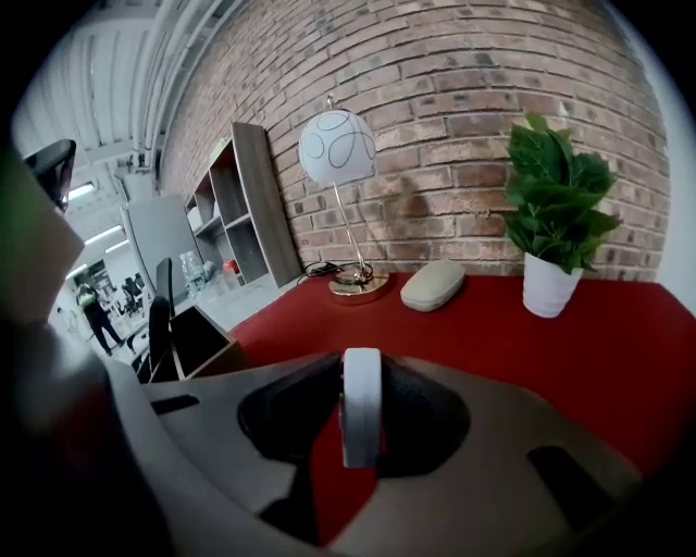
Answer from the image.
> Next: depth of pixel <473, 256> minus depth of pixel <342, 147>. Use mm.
155 mm
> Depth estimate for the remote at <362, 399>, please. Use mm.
76 mm
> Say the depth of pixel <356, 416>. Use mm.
71 mm
